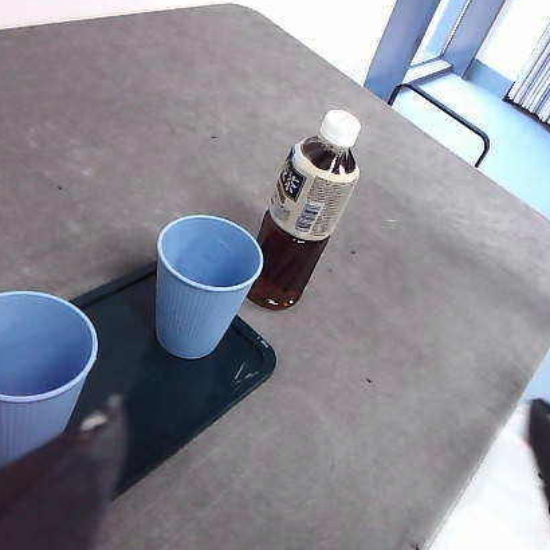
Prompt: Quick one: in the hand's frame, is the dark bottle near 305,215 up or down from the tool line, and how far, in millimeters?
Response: down: 70 mm

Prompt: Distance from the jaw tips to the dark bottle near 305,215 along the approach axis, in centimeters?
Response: 42.5 cm

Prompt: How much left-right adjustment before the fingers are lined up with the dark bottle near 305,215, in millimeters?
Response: left: 21 mm

